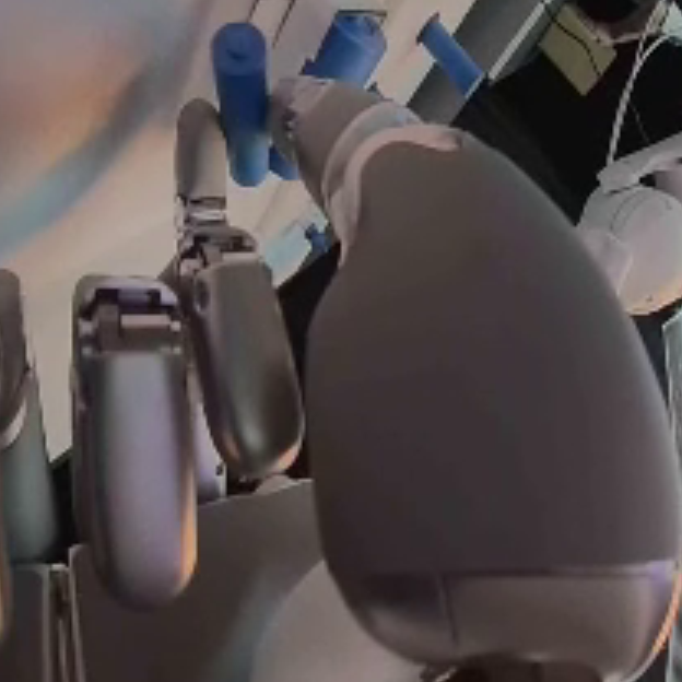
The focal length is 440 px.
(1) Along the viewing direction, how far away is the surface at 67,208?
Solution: Around 12.1 cm
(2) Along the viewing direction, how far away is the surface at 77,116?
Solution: Around 9.7 cm
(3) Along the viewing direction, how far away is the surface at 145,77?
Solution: Around 10.8 cm
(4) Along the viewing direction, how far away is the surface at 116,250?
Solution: Around 16.3 cm
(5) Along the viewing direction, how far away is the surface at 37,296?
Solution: Around 14.0 cm
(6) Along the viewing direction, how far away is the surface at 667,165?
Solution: Around 32.3 cm
